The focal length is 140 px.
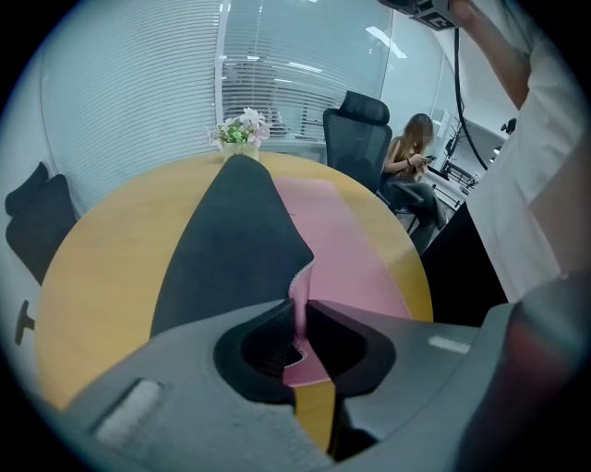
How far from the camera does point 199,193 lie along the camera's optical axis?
27.8 centimetres

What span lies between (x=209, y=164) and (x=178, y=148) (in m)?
0.32

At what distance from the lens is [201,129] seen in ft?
1.67

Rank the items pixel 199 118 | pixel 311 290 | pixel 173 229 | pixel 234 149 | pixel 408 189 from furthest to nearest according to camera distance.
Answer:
pixel 408 189 → pixel 199 118 → pixel 234 149 → pixel 173 229 → pixel 311 290

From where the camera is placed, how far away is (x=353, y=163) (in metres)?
0.84

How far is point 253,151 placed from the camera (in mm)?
414

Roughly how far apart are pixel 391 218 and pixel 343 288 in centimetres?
21.2

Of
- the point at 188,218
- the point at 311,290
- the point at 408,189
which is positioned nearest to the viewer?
the point at 311,290

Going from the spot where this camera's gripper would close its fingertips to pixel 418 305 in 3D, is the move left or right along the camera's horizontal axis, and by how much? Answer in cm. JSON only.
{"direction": "right", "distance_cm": 14.3}

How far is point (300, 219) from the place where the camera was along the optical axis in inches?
8.98

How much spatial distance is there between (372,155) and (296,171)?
29.46 inches

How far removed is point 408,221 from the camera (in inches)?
47.64

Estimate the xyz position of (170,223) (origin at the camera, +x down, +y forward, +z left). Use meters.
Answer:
(-0.018, 0.199, 0.226)

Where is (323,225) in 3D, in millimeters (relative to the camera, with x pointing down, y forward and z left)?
(-13, 222, -43)

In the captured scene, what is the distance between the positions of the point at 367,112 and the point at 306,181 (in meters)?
0.83

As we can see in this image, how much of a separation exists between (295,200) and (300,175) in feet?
0.52

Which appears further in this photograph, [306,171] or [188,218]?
[306,171]

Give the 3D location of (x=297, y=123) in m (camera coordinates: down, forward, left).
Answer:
(-0.647, 0.690, -0.005)

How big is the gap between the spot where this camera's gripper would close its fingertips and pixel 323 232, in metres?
0.12

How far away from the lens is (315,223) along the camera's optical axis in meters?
0.22

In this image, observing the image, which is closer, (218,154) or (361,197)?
(361,197)

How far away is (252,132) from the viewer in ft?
1.10

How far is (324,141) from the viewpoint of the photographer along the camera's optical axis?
0.86m

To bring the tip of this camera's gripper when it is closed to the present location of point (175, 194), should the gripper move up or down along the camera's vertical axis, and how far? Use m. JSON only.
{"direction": "up", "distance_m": 0.151}

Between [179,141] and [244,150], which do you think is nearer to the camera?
[244,150]

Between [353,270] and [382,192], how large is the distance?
4.022 ft

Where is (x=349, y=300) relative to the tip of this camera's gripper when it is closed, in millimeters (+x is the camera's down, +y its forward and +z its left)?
(18, 24, -48)
